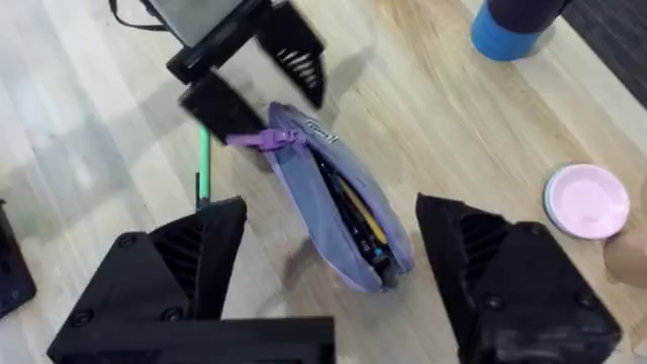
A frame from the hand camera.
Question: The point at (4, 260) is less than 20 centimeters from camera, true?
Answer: no

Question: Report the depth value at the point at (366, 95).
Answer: 44.4 centimeters

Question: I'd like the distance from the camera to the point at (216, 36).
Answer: 28.4 centimeters

